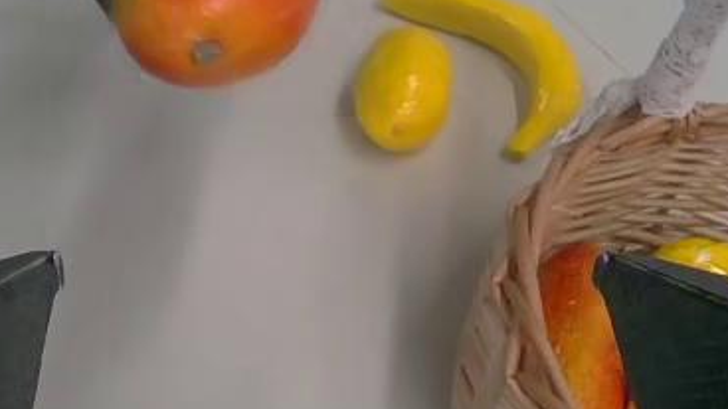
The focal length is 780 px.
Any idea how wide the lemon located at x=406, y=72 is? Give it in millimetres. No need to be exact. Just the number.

49

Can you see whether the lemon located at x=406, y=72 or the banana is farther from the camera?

banana

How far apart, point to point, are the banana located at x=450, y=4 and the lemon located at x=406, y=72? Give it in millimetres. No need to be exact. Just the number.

86

